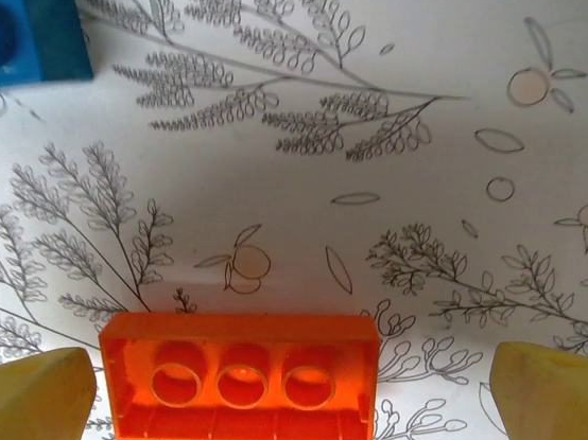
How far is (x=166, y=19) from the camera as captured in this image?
0.084m

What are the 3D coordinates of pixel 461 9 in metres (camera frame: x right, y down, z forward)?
(0.034, -0.043, 0.083)

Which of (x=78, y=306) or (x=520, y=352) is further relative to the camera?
(x=78, y=306)

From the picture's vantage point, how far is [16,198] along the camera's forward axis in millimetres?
98

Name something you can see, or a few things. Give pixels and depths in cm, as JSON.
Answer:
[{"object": "red-orange brick", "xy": [239, 377], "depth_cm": 10.5}]

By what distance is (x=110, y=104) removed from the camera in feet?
0.296

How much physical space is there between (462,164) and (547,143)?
1.9cm

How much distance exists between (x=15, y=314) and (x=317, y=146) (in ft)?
0.298

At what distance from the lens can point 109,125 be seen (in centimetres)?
9.2

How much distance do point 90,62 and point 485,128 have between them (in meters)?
0.087

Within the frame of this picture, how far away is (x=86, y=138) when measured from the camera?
9.3cm

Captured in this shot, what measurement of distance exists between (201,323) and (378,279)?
0.045 m

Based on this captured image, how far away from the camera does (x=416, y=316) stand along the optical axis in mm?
106

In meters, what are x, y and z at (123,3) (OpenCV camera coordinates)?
(-0.035, -0.045, 0.083)

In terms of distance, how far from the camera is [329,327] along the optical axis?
3.98 inches

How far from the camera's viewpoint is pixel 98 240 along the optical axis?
0.101 m

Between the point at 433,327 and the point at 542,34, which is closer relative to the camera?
the point at 542,34
